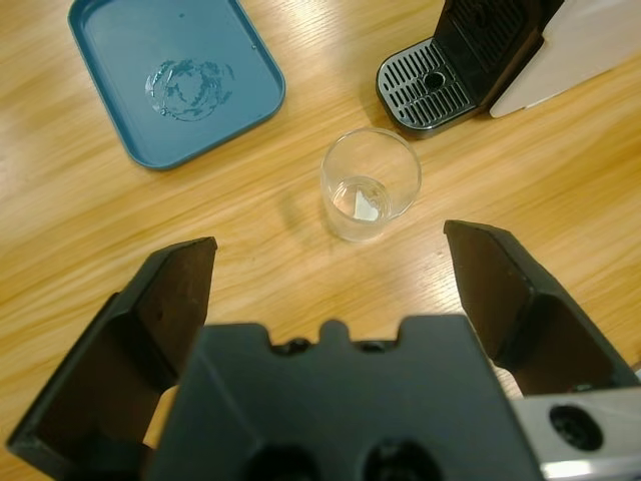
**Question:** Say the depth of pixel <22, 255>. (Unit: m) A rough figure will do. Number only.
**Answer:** 0.28

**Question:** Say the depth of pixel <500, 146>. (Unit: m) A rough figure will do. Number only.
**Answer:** 0.30

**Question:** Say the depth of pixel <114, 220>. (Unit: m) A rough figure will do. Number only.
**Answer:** 0.29

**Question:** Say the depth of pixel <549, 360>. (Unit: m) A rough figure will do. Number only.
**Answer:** 0.07

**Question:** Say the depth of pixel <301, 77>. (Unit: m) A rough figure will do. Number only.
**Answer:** 0.31

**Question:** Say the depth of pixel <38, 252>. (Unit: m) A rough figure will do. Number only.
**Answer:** 0.28

